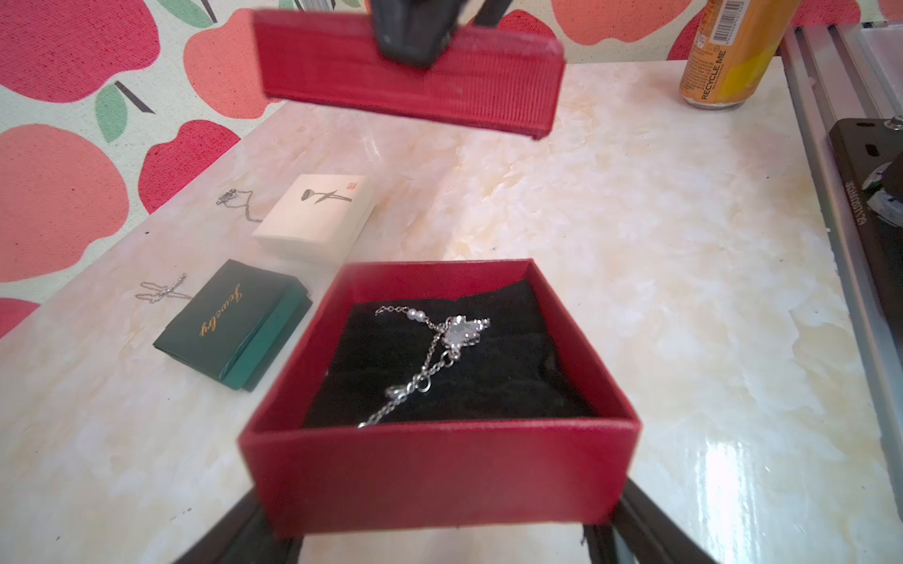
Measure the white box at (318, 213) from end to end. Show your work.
Real span ≈ 9.2 cm
Endpoints: (292, 256), (343, 175)
Span in pixels = sqrt((343 - 292)^2 + (256 - 175)^2) = 96 px
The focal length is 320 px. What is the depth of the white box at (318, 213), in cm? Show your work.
Depth = focal length * real span / span in pixels = 320 * 9.2 / 96 = 30.7 cm
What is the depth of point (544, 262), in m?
0.257
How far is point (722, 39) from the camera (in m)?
0.282
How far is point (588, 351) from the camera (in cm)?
7.4
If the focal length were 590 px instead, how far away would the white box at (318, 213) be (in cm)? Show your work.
Depth = focal length * real span / span in pixels = 590 * 9.2 / 96 = 56.5 cm
